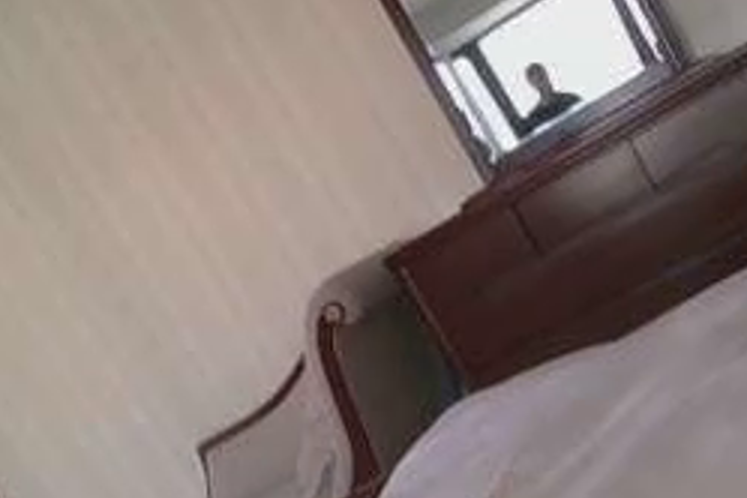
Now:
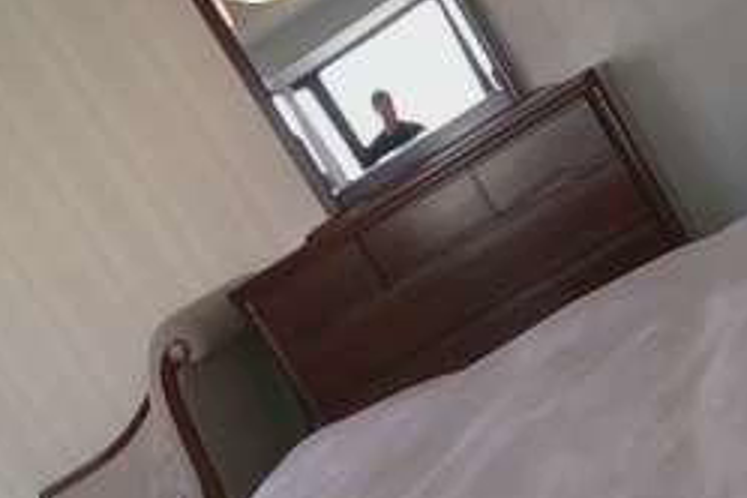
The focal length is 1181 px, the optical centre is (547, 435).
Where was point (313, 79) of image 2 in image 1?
[473, 48]
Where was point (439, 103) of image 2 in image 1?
[590, 79]
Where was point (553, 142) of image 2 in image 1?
[714, 114]
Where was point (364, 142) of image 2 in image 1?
[521, 112]
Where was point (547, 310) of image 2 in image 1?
[700, 285]
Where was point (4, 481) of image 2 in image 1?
[166, 432]
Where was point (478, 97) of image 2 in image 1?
[637, 68]
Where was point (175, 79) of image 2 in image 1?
[341, 45]
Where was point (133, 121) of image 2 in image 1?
[300, 86]
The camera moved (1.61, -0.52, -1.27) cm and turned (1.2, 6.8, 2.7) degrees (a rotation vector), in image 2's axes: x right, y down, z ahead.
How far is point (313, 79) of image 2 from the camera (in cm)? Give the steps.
Match in image 1: (473, 48)
Lens distortion: small
Corrected for the turn = (473, 48) rotated by (-1.2, -6.8, -2.7) degrees = (314, 77)
Parallax in y = 77 − 79 = -2 px, too small to triangulate
Depth ≈ 345.8 cm
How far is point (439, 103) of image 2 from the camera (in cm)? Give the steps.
Match in image 1: (590, 79)
Lens distortion: small
Corrected for the turn = (590, 79) rotated by (-1.2, -6.8, -2.7) degrees = (434, 106)
Parallax in x = 434 − 439 = -5 px, too small to triangulate
Depth ≈ 344.9 cm
